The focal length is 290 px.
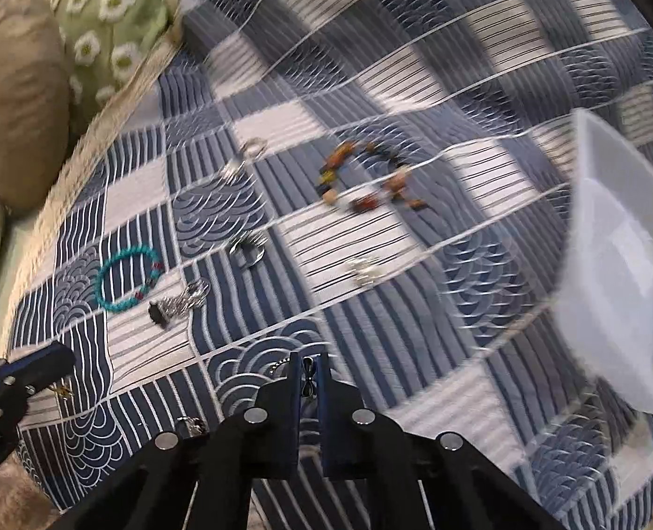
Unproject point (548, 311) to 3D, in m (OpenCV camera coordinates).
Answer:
(0.157, 0.029, 0.156)

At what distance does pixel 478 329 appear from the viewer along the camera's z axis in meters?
0.155

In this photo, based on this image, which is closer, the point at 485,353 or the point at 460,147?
the point at 485,353

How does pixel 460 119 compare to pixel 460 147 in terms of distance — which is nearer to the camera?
pixel 460 147

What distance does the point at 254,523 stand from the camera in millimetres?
108

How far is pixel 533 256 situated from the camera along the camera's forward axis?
177 mm

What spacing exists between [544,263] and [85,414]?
0.361 meters

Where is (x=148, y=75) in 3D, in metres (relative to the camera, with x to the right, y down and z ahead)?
(-0.203, -0.233, 0.239)

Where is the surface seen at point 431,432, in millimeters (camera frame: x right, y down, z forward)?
(59, 88, 130)

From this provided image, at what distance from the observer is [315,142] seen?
23.7cm

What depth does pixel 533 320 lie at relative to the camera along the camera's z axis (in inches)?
6.07

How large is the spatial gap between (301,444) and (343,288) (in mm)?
93

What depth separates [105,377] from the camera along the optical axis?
14.7 centimetres

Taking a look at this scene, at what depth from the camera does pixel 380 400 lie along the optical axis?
140mm

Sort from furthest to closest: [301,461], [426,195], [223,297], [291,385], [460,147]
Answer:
[460,147], [426,195], [223,297], [301,461], [291,385]

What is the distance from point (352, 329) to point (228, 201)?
134 mm

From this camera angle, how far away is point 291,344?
15.7 centimetres

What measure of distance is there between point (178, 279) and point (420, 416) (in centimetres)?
17.5

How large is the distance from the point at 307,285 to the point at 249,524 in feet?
0.491

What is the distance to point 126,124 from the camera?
0.250m

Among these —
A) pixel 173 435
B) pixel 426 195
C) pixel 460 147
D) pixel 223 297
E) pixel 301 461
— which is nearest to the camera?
pixel 173 435

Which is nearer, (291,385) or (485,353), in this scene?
(291,385)

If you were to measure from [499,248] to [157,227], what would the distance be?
0.857ft
